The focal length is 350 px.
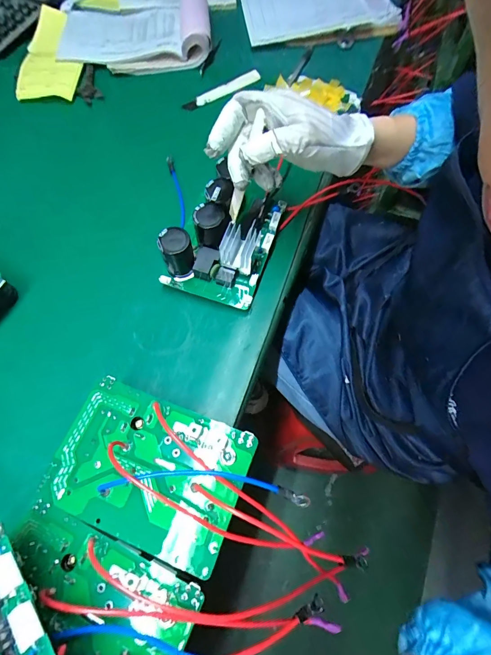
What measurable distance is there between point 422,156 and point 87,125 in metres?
0.561

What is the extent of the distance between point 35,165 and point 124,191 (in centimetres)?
19.9

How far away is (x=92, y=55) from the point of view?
1.797 feet

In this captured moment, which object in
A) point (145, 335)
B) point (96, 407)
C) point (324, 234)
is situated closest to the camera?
point (96, 407)

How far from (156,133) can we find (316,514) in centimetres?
100.2

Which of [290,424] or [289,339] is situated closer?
[289,339]

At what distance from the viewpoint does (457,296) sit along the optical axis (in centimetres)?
23.9

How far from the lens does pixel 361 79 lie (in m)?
0.551

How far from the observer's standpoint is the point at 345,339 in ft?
1.550

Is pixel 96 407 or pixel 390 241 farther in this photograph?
pixel 390 241

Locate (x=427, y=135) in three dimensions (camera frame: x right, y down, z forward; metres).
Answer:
(0.191, -0.202, 0.365)

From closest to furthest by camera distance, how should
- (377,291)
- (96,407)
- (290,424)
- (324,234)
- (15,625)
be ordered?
1. (15,625)
2. (96,407)
3. (377,291)
4. (324,234)
5. (290,424)

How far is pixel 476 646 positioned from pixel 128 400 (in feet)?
0.987

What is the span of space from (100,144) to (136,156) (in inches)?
3.79

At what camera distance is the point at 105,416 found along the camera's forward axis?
1.018ft

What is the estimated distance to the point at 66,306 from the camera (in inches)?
17.99

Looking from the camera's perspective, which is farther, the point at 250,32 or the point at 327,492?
the point at 327,492

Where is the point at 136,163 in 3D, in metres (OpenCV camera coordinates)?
(-0.249, -0.375, 0.798)

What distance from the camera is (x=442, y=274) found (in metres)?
0.260

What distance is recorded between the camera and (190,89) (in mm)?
626

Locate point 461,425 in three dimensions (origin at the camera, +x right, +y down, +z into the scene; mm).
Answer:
(151, 68, 242)

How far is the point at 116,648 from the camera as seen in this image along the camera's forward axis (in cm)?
24.7

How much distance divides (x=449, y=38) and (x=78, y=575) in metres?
0.876
